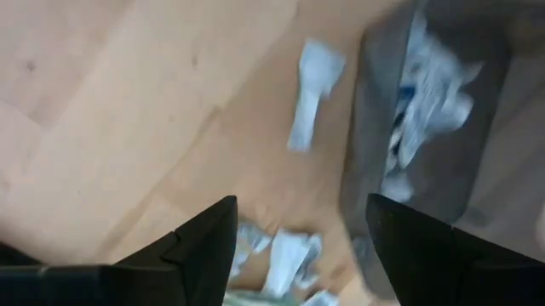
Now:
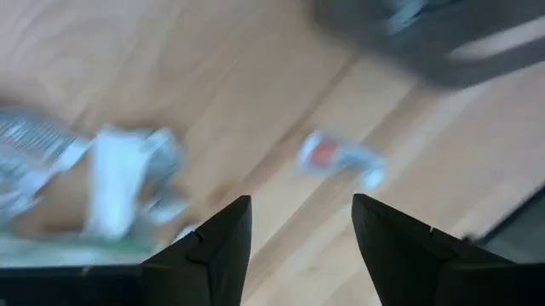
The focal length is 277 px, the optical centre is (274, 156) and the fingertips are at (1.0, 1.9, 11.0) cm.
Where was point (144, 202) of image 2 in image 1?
[296, 276]
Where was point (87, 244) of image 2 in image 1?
[261, 299]
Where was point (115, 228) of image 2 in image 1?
[279, 290]
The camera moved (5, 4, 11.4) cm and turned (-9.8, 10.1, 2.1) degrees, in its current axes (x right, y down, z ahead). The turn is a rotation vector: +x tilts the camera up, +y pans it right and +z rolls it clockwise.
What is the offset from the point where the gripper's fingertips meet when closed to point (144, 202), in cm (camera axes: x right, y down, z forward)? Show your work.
Match in image 1: (296, 276)
Lens distortion: small
Without the rotation = (296, 276) rotated by (9.8, -10.1, -2.1) degrees = (250, 223)
Shift in x = 250 - 144 = 106 px
Pixels from centre = 250 - 274 = -24 px
Depth = (focal length * move right - pixels from centre * move ahead) / shift = (277 * 5 - (-24) * 11.4) / 106 = (1385 - (-273.6)) / 106 = 1658.6 / 106 = 15.6 cm
Right of the camera = (x - centre x) * depth / focal length = (144 - 274) * 15.6 / 277 = -7.3 cm
Down from the camera = (y - centre y) * depth / focal length = (202 - 156) * 15.6 / 277 = 2.6 cm
From the fingertips = (right, down, depth) - fingertips = (-7.3, 2.6, 15.6) - (1.0, 1.9, 11.0) = (-8.3, 0.7, 4.6) cm
Between the fingers? no
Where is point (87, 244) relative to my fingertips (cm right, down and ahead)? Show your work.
Match in image 1: (261, 299)
Lens distortion: small
Without the rotation = (261, 299) rotated by (9.8, -10.1, -2.1) degrees = (218, 247)
Shift in x = 218 - 87 = 131 px
Pixels from centre = 218 - 274 = -56 px
Depth = (focal length * move right - pixels from centre * move ahead) / shift = (277 * 5 - (-56) * 11.4) / 131 = (1385 - (-638.4)) / 131 = 2023.4 / 131 = 15.4 cm
Right of the camera ≈ -10.6 cm
Down from the camera ≈ 5.0 cm
From the fingertips = (right, down, depth) - fingertips = (-10.6, 5.0, 15.4) - (1.0, 1.9, 11.0) = (-11.6, 3.1, 4.4) cm
Between the fingers? no
